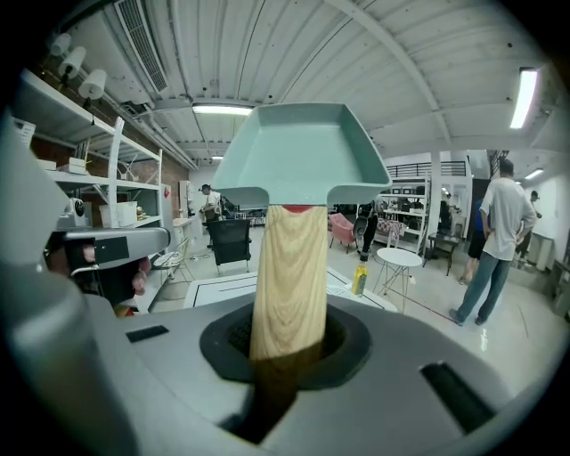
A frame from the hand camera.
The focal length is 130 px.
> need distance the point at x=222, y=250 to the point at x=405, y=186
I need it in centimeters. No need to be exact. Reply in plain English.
It comes to 409 cm.
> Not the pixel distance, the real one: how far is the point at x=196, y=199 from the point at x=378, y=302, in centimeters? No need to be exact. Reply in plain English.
That's roughly 577 cm.
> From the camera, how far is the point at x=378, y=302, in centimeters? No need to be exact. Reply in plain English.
That's 46 cm.
